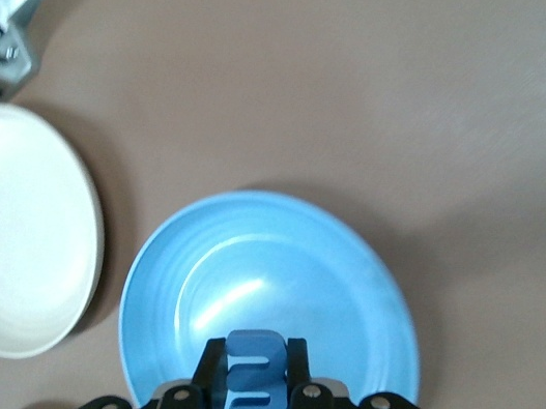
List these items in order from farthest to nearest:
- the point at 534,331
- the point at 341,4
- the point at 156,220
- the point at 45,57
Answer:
the point at 45,57
the point at 156,220
the point at 341,4
the point at 534,331

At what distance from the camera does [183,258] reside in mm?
274

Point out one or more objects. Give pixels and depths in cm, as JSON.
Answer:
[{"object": "blue letter", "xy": [256, 377], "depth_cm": 14.1}]

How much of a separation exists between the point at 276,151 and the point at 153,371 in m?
0.178

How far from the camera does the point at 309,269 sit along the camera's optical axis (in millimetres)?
249

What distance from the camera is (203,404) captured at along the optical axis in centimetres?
11.5

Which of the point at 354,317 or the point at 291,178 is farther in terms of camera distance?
the point at 291,178

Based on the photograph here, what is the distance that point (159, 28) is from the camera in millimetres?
292

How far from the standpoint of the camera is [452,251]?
22.9 centimetres

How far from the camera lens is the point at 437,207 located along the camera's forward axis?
0.759ft

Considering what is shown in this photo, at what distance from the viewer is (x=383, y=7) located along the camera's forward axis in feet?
0.780

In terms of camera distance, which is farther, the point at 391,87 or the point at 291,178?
the point at 291,178

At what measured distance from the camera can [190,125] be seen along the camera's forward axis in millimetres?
287

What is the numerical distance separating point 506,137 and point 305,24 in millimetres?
138

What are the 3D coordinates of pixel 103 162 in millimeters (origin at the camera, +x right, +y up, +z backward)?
(-132, 33, -315)

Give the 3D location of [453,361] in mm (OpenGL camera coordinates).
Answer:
(107, -93, -231)

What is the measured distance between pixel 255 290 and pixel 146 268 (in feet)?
0.249

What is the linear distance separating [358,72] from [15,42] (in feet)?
0.929
